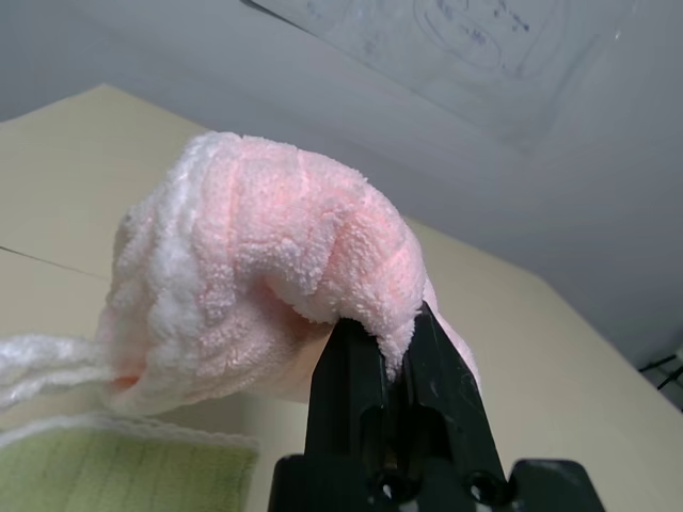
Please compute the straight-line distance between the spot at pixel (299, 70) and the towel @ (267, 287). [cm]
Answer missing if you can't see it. about 123 centimetres
